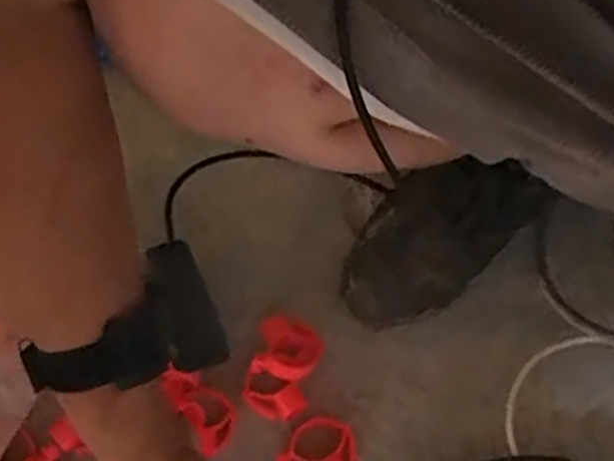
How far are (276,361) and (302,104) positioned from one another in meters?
0.31

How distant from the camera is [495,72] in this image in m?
0.31

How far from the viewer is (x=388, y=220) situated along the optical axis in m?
0.61

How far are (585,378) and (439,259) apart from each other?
5.91 inches

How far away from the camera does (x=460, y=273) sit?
1.951 ft

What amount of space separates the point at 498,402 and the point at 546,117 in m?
0.33

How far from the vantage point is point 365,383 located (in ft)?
1.97

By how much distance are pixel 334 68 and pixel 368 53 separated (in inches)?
0.51

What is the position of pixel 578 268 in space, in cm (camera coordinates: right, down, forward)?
(21.8, 3.2, 64.4)

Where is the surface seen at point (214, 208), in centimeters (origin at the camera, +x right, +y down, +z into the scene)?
(-7.6, -1.7, 62.5)

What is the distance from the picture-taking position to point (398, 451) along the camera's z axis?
0.58 meters

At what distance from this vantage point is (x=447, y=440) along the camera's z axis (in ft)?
1.93

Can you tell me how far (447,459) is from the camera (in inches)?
23.07

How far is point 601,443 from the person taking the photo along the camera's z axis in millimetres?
583

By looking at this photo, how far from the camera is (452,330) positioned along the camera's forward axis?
0.62m

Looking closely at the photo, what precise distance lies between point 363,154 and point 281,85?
0.07m

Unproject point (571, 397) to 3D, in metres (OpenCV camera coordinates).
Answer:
(0.206, 0.132, 0.614)

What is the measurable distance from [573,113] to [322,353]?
12.16 inches
